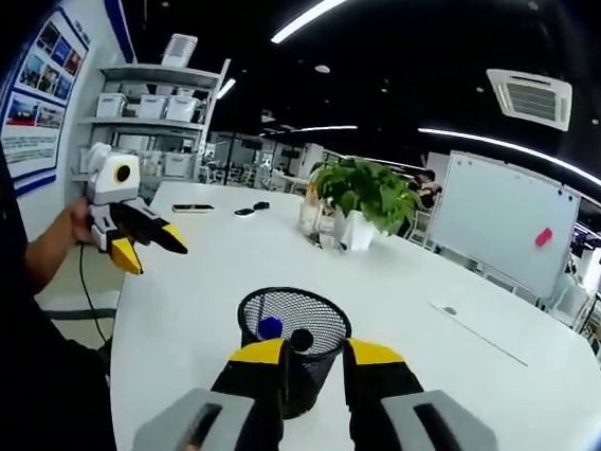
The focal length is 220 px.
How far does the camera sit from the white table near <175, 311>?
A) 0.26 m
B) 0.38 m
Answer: A
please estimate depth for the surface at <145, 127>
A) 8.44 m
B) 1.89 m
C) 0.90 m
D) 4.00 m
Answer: B
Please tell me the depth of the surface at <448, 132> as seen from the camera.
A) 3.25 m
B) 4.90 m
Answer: A
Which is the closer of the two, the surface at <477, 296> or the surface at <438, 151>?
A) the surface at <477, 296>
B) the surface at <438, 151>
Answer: A
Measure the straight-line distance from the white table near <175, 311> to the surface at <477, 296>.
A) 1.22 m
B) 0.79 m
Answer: B
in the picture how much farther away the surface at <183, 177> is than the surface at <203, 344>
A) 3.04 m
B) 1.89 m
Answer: B
